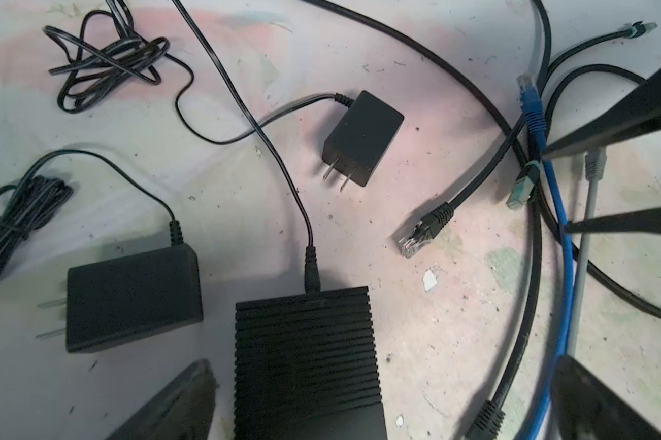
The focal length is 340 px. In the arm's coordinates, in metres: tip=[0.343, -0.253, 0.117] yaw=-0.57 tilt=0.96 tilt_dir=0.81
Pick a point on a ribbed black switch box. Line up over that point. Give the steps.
Ribbed black switch box: at (307, 358)
Spot straight below the gripper: (332, 369)
Offset right in the image: about -0.012 m
Offset up in the image: about 0.004 m
Image right, in the arm's axes = (cos(yaw), sin(yaw)) = (cos(-0.57), sin(-0.57)) = (0.842, -0.540)
Image up, in the arm's axes = (-sin(yaw), cos(yaw)) = (0.540, 0.842)
Move = offset right * image right + offset up * image up = -0.012 * (0.842, -0.540) + 0.004 * (0.540, 0.842) = (-0.008, 0.010) m
Goal = tip + move = (0.343, -0.253) + (-0.008, 0.010) = (0.335, -0.243) m
Length of the move = sqrt((-0.008)^2 + 0.010^2) = 0.013 m
Lined up before moving (within 0.02 m)? 0.013 < 0.02, so yes
